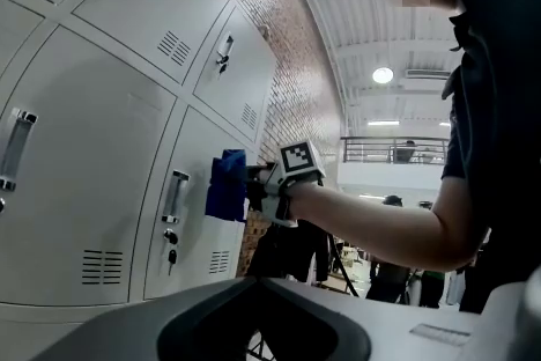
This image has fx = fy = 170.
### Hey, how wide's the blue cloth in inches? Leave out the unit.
3.0

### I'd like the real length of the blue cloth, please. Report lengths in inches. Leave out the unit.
6.2

